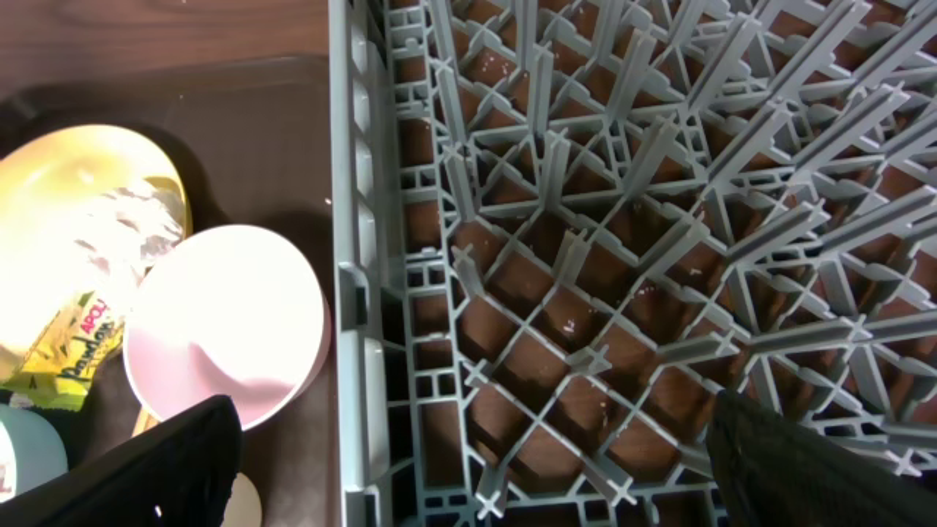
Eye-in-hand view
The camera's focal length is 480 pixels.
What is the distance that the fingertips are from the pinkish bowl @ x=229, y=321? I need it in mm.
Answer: roughly 259 mm
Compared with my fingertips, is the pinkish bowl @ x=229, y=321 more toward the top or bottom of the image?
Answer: top
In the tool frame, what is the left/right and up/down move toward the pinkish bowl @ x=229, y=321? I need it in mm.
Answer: left: 153 mm / down: 90 mm
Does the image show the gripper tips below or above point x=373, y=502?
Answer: above
